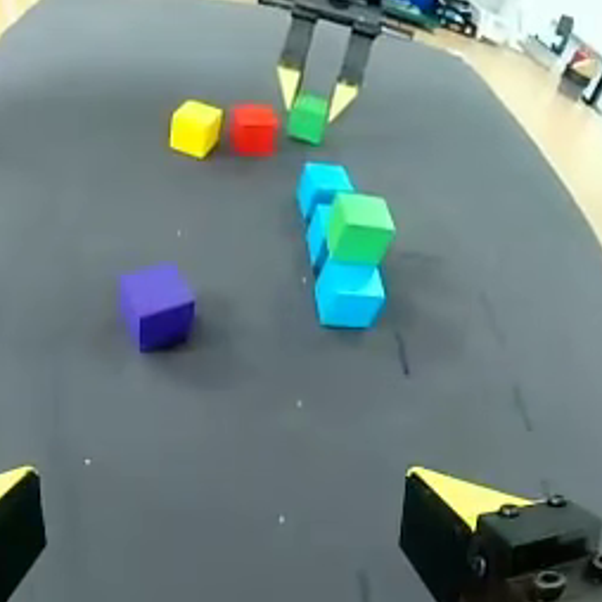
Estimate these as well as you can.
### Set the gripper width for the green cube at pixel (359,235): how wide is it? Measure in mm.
Close to 36 millimetres.

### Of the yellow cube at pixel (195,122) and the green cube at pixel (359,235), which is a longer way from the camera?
The yellow cube is the farther one.

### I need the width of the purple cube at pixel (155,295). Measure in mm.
35 millimetres, roughly.

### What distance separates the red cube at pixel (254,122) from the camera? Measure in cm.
Roughly 37.5 centimetres.

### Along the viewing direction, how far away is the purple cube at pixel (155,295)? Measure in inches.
Around 9.7 inches.

